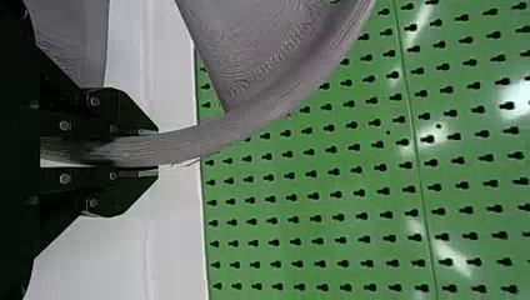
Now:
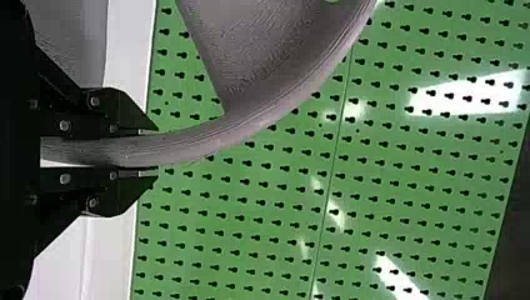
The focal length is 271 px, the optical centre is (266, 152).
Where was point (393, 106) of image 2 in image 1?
[481, 110]
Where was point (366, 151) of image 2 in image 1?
[465, 174]
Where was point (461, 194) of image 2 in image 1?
out of view
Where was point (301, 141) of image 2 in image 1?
[374, 179]
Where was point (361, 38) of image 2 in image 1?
[411, 47]
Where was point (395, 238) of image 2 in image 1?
out of view
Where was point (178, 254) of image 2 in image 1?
out of view
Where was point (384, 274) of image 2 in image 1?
out of view
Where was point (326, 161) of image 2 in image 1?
[413, 197]
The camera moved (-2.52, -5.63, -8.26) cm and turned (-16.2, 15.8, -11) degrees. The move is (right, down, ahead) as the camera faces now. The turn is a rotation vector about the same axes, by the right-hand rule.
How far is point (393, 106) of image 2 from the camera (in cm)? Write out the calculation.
In image 1: (481, 110)
Lens distortion: small
With the camera's turn undone = (481, 110) rotated by (16.2, -15.8, 11) degrees = (398, 72)
Parallax in y = 72 - 106 = -34 px
Pixels from centre = 72 - 152 = -80 px
Depth = (focal length * move down - pixels from centre * move ahead) / parallax = (271 * (-5.63) - (-80) * (-8.26)) / (-34) = (-1525.73 - 660.8) / (-34) = -2186.53 / (-34) = 64.3 cm
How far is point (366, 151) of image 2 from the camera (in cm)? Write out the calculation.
In image 1: (465, 174)
Lens distortion: small
With the camera's turn undone = (465, 174) rotated by (16.2, -15.8, 11) degrees = (368, 125)
Parallax in y = 125 - 151 = -26 px
Pixels from centre = 125 - 152 = -27 px
Depth = (focal length * move down - pixels from centre * move ahead) / parallax = (271 * (-5.63) - (-27) * (-8.26)) / (-26) = (-1525.73 - 223.02) / (-26) = -1748.75 / (-26) = 67.3 cm
